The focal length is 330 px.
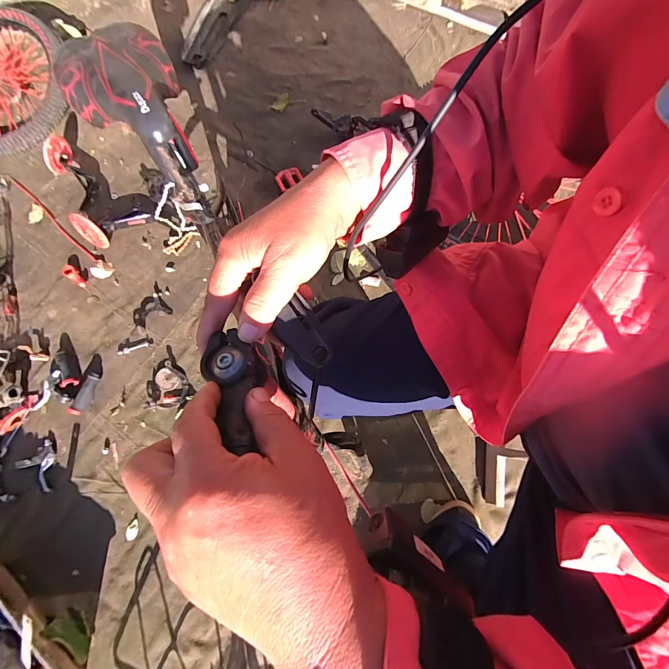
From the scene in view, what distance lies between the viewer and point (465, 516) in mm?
629

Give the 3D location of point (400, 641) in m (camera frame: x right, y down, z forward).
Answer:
(0.026, 0.122, 0.131)

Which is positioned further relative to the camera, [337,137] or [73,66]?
[337,137]

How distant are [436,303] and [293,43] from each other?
1300 millimetres

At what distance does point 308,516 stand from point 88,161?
1362mm

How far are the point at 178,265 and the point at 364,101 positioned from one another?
0.75m

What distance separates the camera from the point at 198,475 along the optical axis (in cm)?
15.3

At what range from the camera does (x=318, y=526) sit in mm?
151

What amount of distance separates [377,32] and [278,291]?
4.427ft

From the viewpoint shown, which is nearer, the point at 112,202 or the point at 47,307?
the point at 47,307

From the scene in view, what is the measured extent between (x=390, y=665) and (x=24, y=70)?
5.576 ft

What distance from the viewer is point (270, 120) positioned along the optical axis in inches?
41.42

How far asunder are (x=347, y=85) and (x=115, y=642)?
60.60 inches

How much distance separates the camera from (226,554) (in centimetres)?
14.0

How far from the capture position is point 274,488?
0.508 ft

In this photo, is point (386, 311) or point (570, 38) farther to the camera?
point (386, 311)

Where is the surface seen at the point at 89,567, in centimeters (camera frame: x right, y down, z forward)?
(-51.4, 48.9, 69.4)

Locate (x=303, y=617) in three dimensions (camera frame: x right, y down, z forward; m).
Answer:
(-0.013, 0.115, 0.134)

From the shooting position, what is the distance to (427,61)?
1040 millimetres

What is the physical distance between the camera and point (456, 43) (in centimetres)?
104.4

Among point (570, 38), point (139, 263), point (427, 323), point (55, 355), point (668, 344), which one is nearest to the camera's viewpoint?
point (668, 344)

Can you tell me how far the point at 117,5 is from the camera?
122.0 centimetres

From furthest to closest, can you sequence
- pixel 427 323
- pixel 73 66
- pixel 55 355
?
pixel 55 355
pixel 73 66
pixel 427 323
